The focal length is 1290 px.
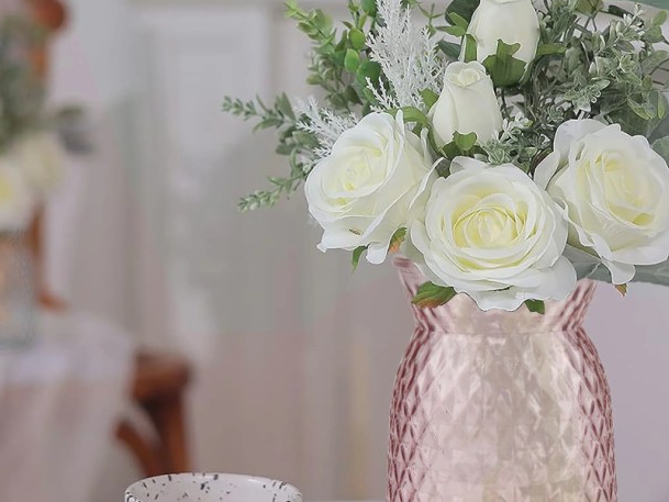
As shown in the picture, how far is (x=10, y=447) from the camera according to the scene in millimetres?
1742

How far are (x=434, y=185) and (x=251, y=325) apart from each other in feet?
4.45

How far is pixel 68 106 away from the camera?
2024 mm

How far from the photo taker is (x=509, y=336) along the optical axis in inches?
31.7

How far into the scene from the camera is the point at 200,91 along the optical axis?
207cm

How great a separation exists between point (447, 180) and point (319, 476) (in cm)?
132

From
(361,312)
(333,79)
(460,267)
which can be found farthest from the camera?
(361,312)

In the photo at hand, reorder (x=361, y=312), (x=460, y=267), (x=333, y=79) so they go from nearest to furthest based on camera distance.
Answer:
1. (x=460, y=267)
2. (x=333, y=79)
3. (x=361, y=312)

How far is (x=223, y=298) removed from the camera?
2097mm

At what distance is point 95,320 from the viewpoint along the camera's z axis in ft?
6.91

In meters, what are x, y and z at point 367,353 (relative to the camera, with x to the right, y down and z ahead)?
(0.05, 0.15, 1.88)

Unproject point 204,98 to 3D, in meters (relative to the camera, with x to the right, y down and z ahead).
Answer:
(-0.21, -0.25, 2.07)

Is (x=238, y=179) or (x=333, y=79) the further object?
(x=238, y=179)

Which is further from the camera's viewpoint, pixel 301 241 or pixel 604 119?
pixel 301 241

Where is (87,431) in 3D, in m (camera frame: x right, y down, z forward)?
(-0.35, 0.25, 1.81)

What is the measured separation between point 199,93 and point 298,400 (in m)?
0.52

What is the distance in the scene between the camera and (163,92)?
6.92 ft

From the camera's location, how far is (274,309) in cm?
206

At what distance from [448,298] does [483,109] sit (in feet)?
0.38

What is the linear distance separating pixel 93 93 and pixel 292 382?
58 cm

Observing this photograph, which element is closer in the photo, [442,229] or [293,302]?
[442,229]

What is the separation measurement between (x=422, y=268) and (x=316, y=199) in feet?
0.25

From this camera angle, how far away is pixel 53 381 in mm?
1758
